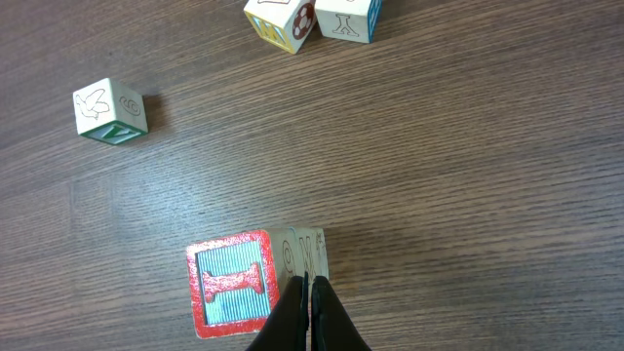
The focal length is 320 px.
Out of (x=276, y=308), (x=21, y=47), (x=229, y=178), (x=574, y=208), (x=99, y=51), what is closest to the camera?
(x=276, y=308)

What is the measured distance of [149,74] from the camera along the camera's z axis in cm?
23.1

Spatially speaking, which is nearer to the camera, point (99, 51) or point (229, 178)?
point (229, 178)

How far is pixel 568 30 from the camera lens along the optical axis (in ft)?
0.56

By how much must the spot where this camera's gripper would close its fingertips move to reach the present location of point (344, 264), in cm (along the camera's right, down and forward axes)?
(2.0, 1.6, 8.5)

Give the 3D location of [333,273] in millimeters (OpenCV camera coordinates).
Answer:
(14, 56, 180)

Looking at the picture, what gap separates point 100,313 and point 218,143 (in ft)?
0.46

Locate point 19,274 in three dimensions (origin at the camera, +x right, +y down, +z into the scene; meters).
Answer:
(-0.213, 0.073, 0.230)

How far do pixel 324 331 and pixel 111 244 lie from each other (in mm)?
209

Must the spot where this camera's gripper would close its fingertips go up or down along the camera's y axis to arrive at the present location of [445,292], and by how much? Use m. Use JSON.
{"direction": "down", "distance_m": 0.027}

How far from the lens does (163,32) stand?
0.767 feet

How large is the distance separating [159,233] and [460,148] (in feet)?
0.64

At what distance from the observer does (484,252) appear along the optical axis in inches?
6.50

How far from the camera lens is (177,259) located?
20.3cm

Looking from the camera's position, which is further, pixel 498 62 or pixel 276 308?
pixel 498 62

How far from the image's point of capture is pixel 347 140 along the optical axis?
0.624 feet

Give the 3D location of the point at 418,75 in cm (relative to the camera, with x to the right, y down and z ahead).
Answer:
(6.5, -5.9, 18.6)

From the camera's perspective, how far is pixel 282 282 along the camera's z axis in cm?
9.9

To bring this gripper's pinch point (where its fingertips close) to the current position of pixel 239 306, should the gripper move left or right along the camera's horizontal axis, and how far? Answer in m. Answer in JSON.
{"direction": "left", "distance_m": 0.021}

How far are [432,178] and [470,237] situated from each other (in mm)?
36

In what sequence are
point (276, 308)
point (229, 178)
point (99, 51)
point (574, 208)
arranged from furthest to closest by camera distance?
point (99, 51), point (229, 178), point (574, 208), point (276, 308)

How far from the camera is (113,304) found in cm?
20.9

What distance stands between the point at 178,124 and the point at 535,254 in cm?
22.7

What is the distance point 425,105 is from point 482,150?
0.04 m

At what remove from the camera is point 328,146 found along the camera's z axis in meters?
0.19

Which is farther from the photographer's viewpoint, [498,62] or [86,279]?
[86,279]

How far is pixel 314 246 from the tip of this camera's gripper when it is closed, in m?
0.06
